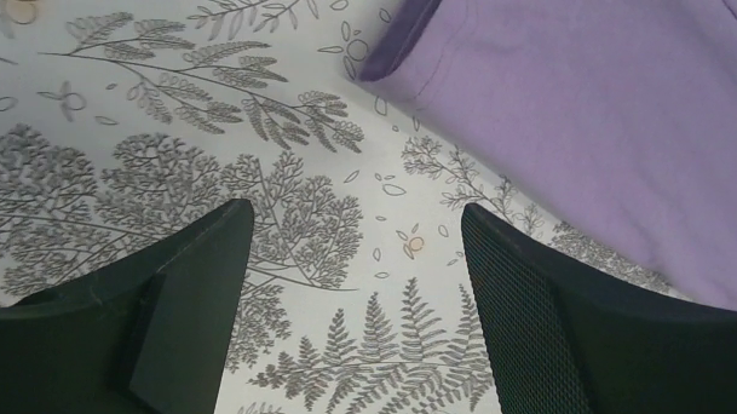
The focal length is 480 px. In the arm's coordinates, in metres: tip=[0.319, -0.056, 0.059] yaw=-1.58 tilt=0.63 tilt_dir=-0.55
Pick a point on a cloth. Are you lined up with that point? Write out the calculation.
Cloth: pixel (582, 52)
Spot straight below the gripper: (316, 165)
Offset right in the image ≈ 0.121 m
Offset up in the image ≈ 0.039 m
Image right, in the arm's axes = (cos(yaw), sin(yaw)) = (cos(-1.58), sin(-1.58)) = (-0.009, -1.000)
Image up, in the arm's axes = (-sin(yaw), cos(yaw)) = (1.000, -0.009)
Move = offset right × image right + offset up × image up = 0.121 × (-0.009, -1.000) + 0.039 × (1.000, -0.009) = (0.038, -0.121) m
Target = tip + move = (0.319, -0.056) + (0.038, -0.121) = (0.357, -0.177) m
Distance to move = √(0.038² + (-0.121)²) = 0.127 m
Lined up (within 0.02 m)? 0.127 ≥ 0.02, so no
